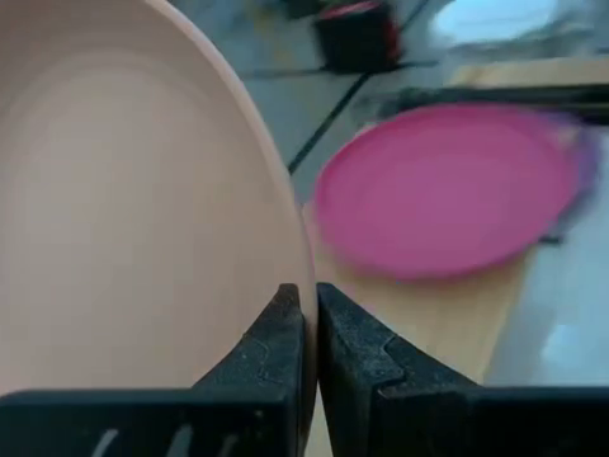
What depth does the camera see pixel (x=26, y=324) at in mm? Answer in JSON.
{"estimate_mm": 151}
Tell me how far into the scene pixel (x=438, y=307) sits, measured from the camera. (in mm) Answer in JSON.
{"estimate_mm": 281}
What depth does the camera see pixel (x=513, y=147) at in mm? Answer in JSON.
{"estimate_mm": 329}
